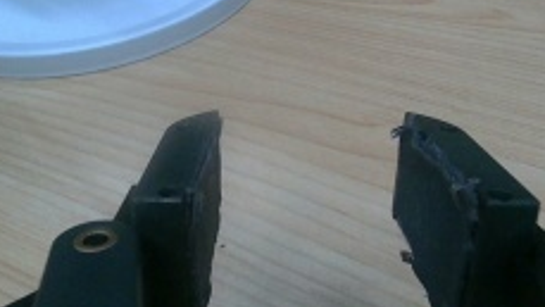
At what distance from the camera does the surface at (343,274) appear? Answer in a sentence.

The distance from the camera to the surface at (343,274) is 15.8 cm.

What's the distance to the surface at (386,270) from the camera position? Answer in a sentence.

Looking through the camera, the surface at (386,270) is about 15.9 cm away.

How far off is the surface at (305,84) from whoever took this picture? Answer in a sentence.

In this image, the depth of the surface at (305,84) is roughly 21.6 cm.

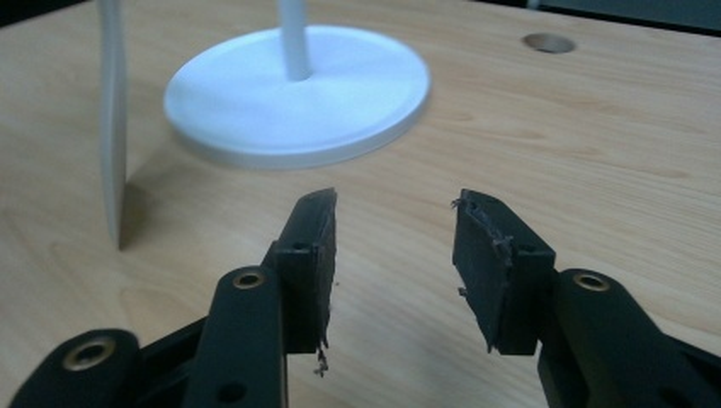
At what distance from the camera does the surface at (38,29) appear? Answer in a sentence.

The distance from the camera to the surface at (38,29) is 41.7 cm.

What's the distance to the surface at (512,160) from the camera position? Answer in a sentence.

Looking through the camera, the surface at (512,160) is about 23.8 cm away.

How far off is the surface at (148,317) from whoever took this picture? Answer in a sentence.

In this image, the depth of the surface at (148,317) is roughly 16.7 cm.

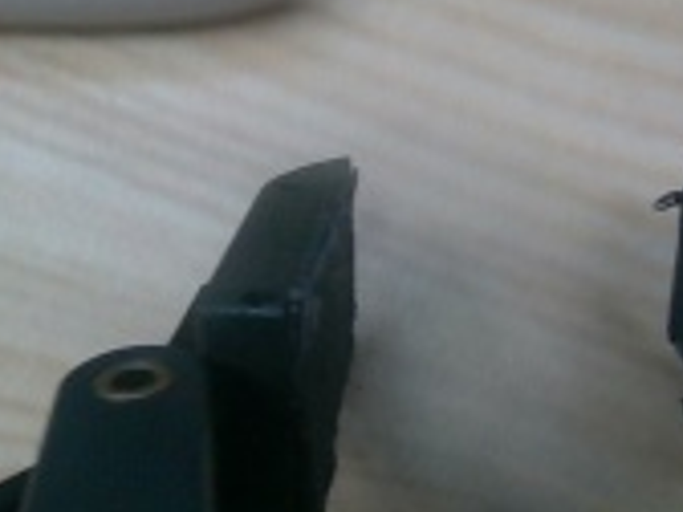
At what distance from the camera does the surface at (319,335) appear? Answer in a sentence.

The distance from the camera to the surface at (319,335) is 7.8 cm.

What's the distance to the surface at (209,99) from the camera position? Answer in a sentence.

Looking through the camera, the surface at (209,99) is about 13.4 cm away.

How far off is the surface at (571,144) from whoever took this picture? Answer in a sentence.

In this image, the depth of the surface at (571,144) is roughly 12.6 cm.

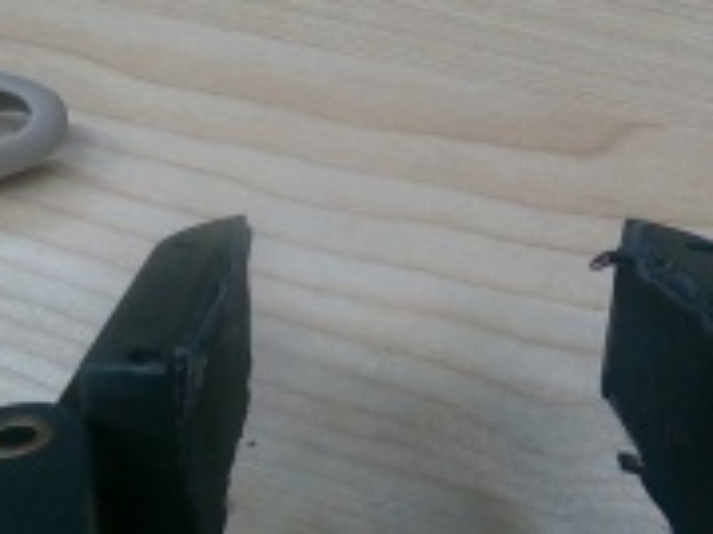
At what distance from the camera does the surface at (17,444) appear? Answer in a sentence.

The distance from the camera to the surface at (17,444) is 6.7 cm.

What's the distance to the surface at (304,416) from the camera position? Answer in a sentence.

Looking through the camera, the surface at (304,416) is about 12.9 cm away.

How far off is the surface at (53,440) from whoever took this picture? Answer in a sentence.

In this image, the depth of the surface at (53,440) is roughly 6.7 cm.

